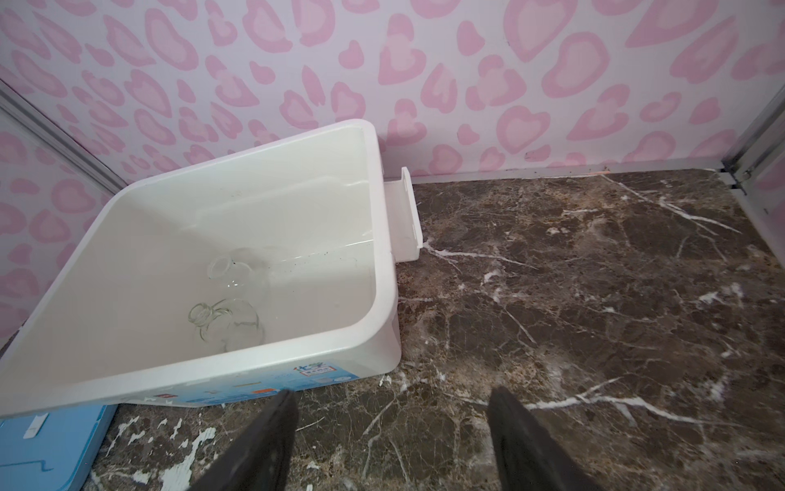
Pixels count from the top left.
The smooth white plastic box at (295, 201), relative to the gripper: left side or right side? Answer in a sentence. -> Measured against the claw, the smooth white plastic box at (295, 201) lies left.
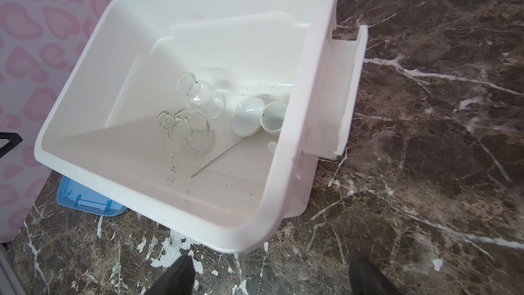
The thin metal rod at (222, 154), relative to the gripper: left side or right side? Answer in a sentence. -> Measured against the claw, the thin metal rod at (222, 154) lies left.
